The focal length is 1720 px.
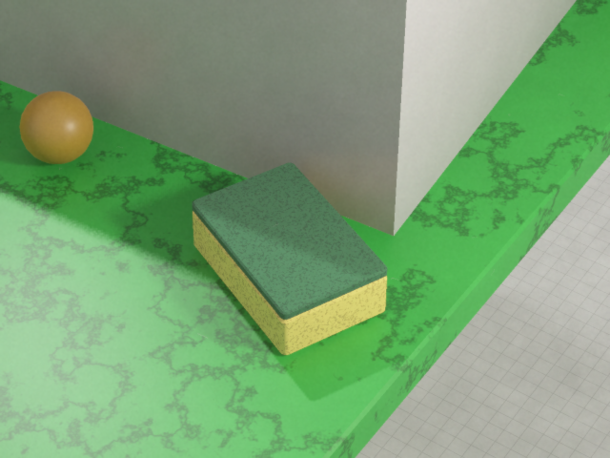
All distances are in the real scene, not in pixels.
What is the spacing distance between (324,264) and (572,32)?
298mm

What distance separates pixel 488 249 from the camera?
3.188ft

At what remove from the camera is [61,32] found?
102.0 centimetres

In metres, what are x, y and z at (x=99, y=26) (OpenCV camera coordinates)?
(-0.119, -0.117, 0.998)

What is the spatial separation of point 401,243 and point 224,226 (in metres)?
0.11

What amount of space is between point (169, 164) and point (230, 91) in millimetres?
73

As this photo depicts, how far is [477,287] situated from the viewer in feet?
3.14

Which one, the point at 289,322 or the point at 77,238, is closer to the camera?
the point at 289,322

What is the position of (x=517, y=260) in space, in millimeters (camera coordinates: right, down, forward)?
(123, 18, 998)

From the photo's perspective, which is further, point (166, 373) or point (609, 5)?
point (609, 5)

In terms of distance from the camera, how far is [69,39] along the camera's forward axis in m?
1.02

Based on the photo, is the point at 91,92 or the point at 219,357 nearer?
the point at 219,357

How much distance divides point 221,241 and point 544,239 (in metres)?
1.16

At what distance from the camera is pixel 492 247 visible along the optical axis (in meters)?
0.97

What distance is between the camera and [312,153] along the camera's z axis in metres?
0.97

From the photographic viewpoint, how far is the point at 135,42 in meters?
0.99

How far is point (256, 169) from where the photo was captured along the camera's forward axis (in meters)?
1.00
